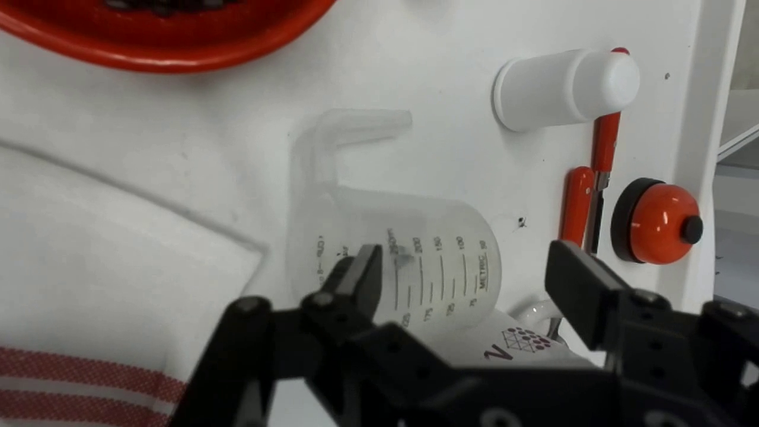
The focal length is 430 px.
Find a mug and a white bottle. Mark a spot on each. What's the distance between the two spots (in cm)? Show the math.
Mug: at (504, 343), depth ≈ 25.0 cm
White bottle: at (551, 91), depth ≈ 23.8 cm
Offset in the image plane ≈ 14.3 cm
Depth offset = 25.0 − 23.8 = 1.2 cm
Total distance = √(offset in the image plane² + depth offset²) = √(14.3² + 1.2²) = 14.4 cm
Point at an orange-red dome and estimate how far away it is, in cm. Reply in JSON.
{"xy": [664, 223], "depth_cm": 32.6}
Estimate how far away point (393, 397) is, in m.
0.085
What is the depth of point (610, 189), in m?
0.342
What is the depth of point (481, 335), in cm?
26.2
